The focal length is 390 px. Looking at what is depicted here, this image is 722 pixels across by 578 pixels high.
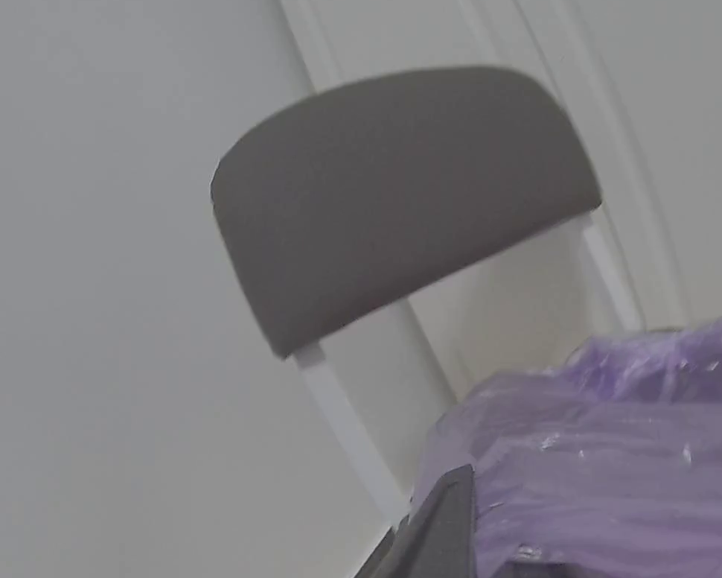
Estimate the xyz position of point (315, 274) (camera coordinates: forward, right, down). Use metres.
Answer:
(0.311, -0.036, -0.011)

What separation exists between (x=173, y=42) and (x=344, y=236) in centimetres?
54.2

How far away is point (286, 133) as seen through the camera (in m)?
0.327

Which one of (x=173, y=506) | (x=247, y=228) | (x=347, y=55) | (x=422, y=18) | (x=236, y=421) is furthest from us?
(x=236, y=421)

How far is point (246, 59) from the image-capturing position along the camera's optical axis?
660 mm

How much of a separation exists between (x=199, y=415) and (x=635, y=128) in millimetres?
791

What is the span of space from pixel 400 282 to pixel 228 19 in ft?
2.168

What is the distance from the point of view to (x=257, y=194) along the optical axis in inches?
12.41

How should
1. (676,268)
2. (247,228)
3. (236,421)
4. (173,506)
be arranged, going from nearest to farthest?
(247,228)
(676,268)
(173,506)
(236,421)

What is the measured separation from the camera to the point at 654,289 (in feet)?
1.461

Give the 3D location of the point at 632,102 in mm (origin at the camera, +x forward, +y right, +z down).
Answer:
(381, 336, -247)

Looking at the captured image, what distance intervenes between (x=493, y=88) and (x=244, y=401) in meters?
0.641

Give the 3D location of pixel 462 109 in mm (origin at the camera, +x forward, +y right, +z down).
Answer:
(354, 94, -181)

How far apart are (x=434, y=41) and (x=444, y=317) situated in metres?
0.474

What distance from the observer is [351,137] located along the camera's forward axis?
0.332m

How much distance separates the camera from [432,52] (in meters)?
0.532

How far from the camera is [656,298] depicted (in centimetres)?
44.8

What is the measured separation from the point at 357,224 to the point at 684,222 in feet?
1.421

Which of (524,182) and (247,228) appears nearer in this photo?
(247,228)

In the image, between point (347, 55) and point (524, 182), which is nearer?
point (524, 182)

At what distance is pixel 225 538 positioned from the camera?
607 millimetres

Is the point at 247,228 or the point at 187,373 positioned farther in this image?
the point at 187,373

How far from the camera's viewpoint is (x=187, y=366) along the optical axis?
2.051 ft
